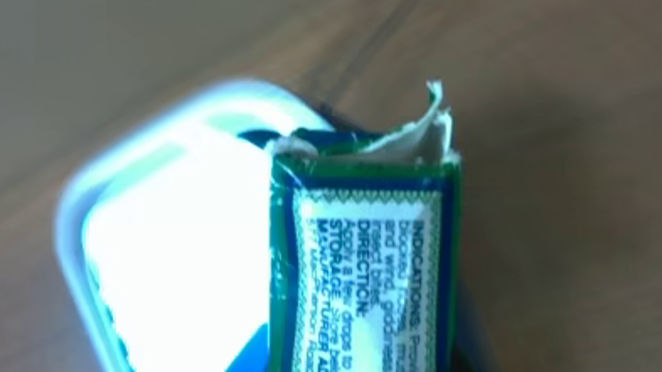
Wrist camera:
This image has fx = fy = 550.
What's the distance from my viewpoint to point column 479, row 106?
roughly 0.194 m
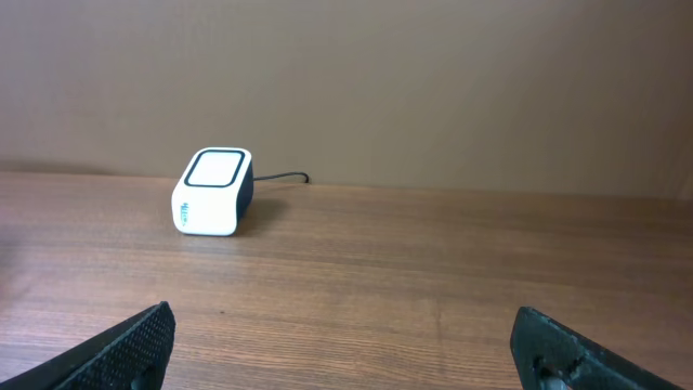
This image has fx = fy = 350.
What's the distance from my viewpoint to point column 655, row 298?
roughly 0.371 m
